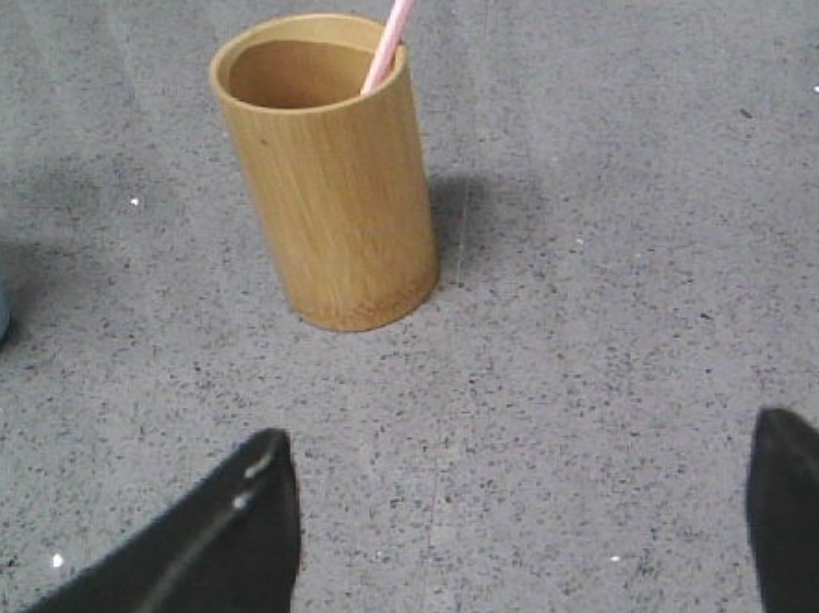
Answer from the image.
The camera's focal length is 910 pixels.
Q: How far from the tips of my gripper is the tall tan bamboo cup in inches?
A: 11
